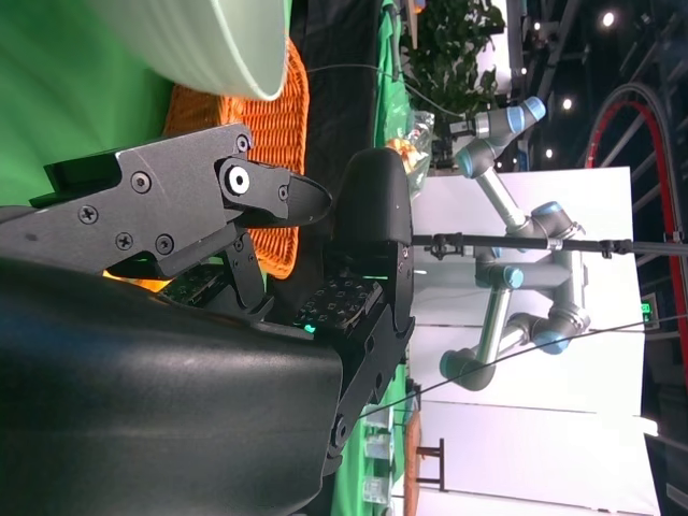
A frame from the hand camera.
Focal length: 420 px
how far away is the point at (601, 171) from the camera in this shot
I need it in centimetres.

~178.1 cm.

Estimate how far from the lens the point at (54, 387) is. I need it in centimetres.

~5.7 cm.

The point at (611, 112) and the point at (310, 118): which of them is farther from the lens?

The point at (611, 112).

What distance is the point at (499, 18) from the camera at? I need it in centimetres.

~363.1 cm.

